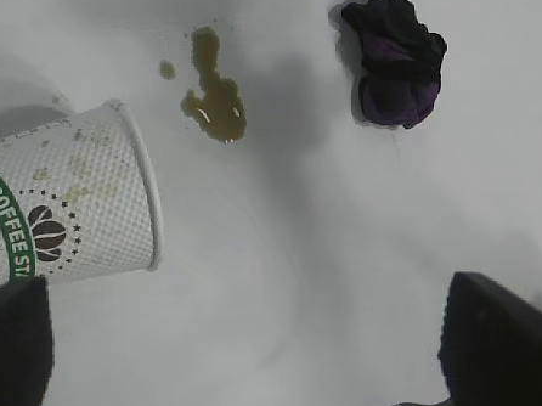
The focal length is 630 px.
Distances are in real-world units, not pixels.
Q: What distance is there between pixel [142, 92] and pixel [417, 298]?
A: 27.0 cm
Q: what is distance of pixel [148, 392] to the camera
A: 37.8 cm
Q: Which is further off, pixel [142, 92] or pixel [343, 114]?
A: pixel [343, 114]
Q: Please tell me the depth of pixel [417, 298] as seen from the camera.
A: 49.7 cm
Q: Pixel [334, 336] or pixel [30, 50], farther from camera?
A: pixel [334, 336]
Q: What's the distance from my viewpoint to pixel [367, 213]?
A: 46.2 cm
